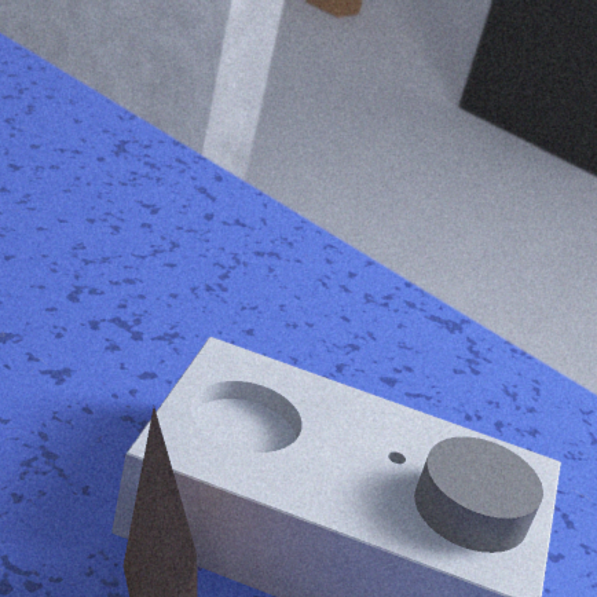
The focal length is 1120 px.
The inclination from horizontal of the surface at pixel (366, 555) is 90°.
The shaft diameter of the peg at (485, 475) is 3.6 centimetres.
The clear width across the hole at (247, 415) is 3.6 centimetres.
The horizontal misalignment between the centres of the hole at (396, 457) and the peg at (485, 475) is 2.9 centimetres.
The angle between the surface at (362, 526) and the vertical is 90°.
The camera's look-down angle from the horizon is 31°.
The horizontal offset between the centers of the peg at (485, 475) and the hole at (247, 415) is 7.5 centimetres.
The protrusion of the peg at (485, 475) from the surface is 1.4 centimetres.
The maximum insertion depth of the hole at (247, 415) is 0.8 centimetres.
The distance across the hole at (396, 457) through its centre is 0.6 centimetres.
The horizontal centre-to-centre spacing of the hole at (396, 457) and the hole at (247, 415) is 4.9 centimetres.
